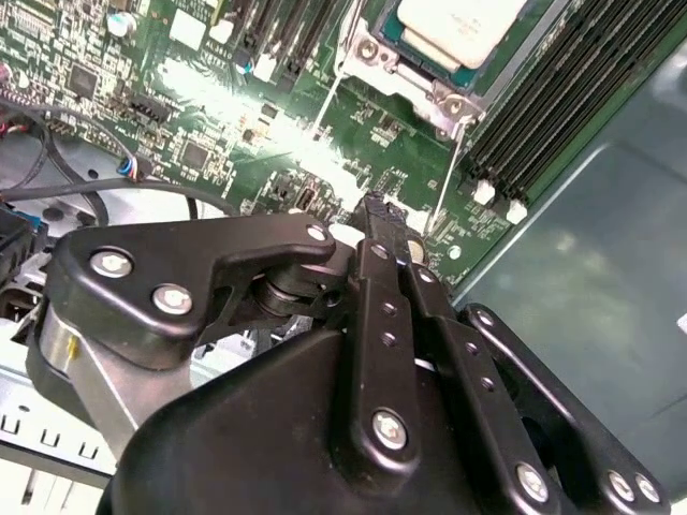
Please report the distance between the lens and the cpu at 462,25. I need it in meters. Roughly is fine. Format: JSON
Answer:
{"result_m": 0.17}
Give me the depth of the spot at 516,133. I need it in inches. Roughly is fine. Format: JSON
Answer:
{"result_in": 8}
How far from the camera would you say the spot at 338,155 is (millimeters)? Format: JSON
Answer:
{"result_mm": 212}
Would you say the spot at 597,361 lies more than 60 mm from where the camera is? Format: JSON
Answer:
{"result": true}
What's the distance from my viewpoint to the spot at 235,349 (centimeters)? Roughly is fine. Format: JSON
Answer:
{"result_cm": 18}
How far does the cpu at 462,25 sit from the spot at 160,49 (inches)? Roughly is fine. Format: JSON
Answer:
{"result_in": 5}
